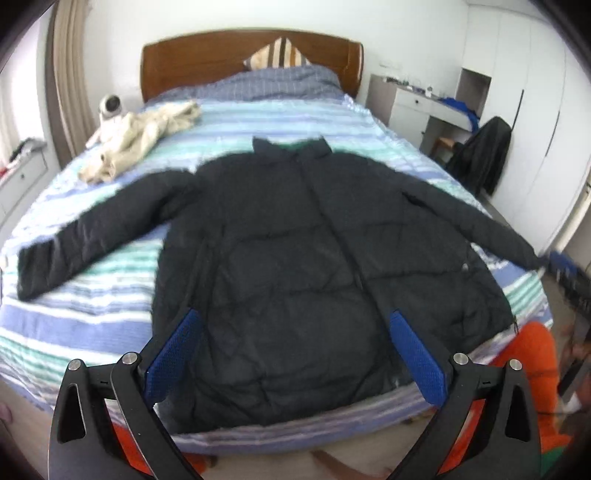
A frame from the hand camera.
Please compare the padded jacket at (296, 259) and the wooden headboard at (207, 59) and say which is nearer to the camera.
The padded jacket
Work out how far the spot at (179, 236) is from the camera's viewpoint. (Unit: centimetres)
Roughly 29.9 cm
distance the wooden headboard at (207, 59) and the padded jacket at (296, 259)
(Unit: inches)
Roughly 70.5 in
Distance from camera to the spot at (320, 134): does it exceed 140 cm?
No
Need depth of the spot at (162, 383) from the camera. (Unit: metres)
Roughly 0.063 m
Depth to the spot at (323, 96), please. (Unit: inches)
Roughly 50.2 in
